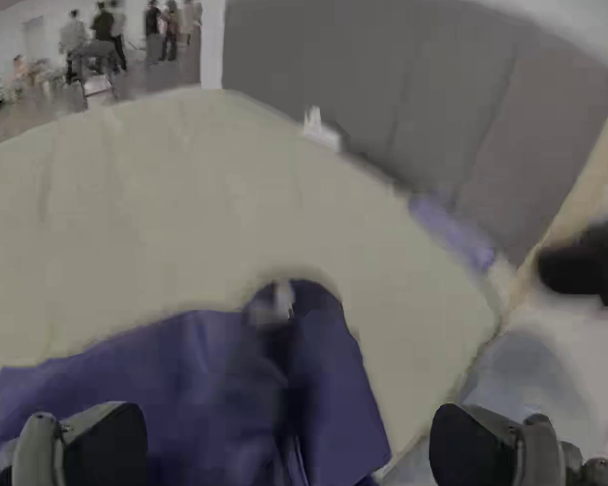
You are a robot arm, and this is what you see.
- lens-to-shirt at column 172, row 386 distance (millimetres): 167
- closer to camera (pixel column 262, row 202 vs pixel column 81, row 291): pixel column 81, row 291
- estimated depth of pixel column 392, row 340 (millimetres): 244
